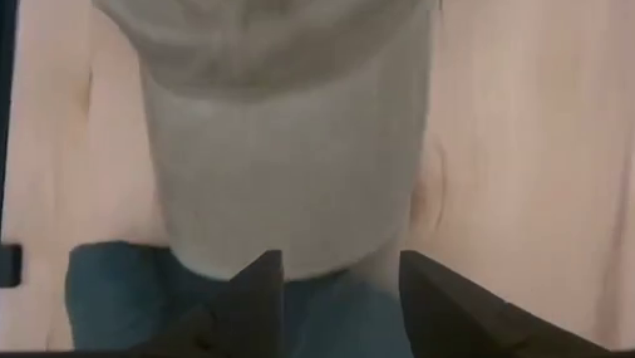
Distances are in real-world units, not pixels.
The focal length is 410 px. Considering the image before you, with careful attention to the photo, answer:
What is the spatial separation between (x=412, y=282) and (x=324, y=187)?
8.3 centimetres

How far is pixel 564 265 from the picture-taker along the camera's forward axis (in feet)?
0.61

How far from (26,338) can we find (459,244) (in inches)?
10.21

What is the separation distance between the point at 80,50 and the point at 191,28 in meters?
0.11

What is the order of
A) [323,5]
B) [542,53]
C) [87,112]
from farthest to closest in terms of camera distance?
[87,112] → [542,53] → [323,5]

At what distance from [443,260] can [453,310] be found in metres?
0.12

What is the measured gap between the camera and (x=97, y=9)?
23.5 cm

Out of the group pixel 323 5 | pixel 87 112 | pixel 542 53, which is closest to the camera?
pixel 323 5

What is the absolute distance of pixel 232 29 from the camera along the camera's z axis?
165mm

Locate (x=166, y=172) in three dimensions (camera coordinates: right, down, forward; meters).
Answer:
(-0.068, -0.003, 0.182)

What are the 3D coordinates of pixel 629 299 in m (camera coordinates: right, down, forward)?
(0.139, 0.054, 0.179)

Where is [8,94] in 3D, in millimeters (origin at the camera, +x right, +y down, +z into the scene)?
(-189, -51, 245)

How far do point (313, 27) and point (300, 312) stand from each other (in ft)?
0.42

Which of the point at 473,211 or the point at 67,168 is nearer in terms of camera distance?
the point at 473,211

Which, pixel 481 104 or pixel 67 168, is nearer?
pixel 481 104

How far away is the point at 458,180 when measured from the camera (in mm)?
195

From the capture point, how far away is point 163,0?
164 millimetres

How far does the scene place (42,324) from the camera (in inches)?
9.35

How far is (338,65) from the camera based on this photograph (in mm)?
174

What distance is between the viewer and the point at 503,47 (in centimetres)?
19.3

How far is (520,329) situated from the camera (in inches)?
2.56

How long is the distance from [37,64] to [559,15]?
0.28 m

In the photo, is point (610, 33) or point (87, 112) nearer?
point (610, 33)
